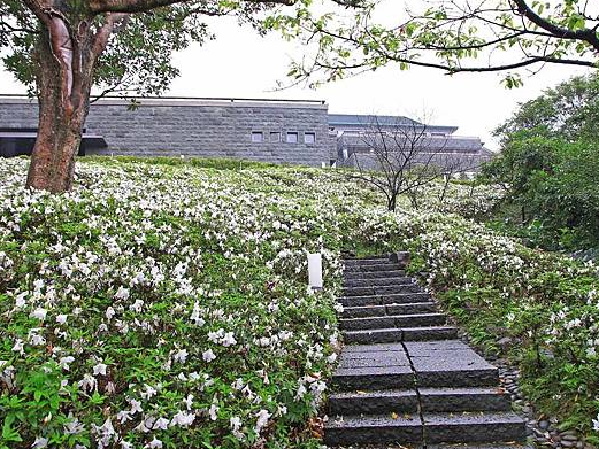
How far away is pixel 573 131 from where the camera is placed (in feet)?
51.4

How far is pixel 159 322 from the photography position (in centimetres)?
340

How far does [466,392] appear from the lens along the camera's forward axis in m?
4.33

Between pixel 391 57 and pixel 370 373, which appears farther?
pixel 370 373

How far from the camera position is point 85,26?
7406mm

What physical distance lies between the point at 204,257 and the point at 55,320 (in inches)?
112

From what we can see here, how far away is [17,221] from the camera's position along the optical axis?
556 cm

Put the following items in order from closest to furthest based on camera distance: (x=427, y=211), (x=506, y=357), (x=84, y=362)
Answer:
(x=84, y=362), (x=506, y=357), (x=427, y=211)

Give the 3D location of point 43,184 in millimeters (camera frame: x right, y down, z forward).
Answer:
(-4065, -637, 7619)

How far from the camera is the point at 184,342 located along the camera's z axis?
316cm

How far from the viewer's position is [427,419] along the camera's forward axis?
13.3 ft

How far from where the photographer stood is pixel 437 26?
3425mm

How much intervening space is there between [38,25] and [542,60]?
8407 millimetres

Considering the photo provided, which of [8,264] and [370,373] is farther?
[370,373]

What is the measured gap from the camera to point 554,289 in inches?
232

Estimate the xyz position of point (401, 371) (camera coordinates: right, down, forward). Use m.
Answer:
(1.02, 1.46, 4.64)

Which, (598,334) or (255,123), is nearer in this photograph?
(598,334)

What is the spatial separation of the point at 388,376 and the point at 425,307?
2310 millimetres

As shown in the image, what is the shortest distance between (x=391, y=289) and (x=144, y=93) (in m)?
7.93

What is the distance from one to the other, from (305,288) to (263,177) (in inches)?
486

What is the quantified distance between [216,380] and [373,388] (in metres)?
2.13

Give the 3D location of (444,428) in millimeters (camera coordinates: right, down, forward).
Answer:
(1208, 1707, 3881)

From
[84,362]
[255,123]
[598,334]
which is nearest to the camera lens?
[84,362]
